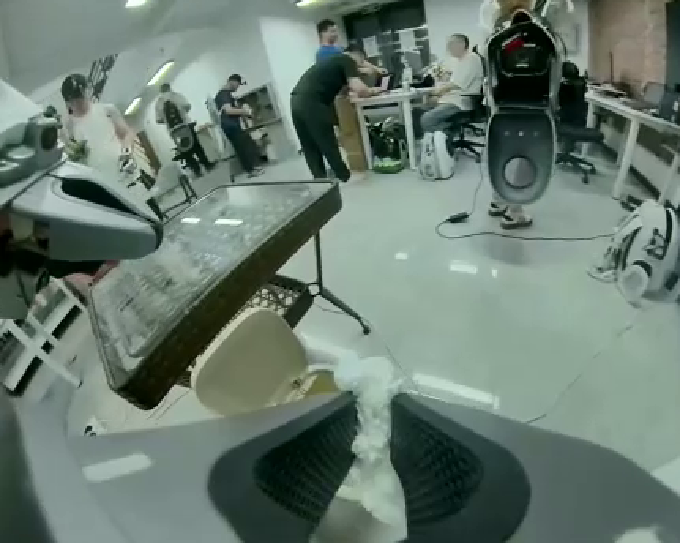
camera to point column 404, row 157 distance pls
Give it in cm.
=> Around 222.7 centimetres
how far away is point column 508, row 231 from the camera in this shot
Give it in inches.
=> Around 47.7 inches
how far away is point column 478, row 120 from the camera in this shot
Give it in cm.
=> Around 194.1 centimetres
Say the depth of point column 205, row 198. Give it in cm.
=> Around 83.1 centimetres
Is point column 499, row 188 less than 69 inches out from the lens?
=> Yes
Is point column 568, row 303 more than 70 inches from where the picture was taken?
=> No
